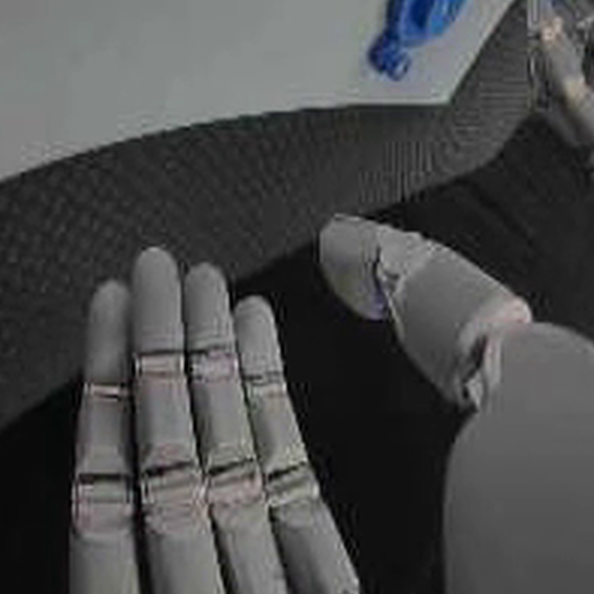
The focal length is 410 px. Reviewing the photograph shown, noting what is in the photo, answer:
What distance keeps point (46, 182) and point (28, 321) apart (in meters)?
0.067

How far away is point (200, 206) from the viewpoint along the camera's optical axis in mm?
236

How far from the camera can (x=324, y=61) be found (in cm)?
21.6

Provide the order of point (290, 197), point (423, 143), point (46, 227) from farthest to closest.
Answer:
point (423, 143)
point (290, 197)
point (46, 227)

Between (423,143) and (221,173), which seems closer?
(221,173)

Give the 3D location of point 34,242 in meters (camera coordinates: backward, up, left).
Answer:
(-0.164, 0.022, 0.116)

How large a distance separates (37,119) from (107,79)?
0.089ft

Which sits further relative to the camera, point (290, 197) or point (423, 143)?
point (423, 143)

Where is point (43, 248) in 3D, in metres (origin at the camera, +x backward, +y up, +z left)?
(-0.170, 0.021, 0.115)

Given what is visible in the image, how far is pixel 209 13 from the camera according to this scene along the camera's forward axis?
5.86 inches

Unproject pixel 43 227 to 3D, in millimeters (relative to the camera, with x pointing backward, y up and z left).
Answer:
(-163, 27, 111)

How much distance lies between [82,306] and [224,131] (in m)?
0.107

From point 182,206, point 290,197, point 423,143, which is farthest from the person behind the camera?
point 423,143

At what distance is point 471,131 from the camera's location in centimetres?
48.8

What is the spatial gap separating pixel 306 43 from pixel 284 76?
0.017 metres

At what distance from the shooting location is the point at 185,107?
17.7 cm

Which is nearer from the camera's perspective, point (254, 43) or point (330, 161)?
point (254, 43)

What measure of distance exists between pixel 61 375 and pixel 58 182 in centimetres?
11.6

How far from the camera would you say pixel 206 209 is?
9.50 inches

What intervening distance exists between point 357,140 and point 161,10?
202 millimetres

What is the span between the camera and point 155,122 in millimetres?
170

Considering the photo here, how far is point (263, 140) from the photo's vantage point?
0.769 ft

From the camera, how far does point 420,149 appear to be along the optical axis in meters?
0.418
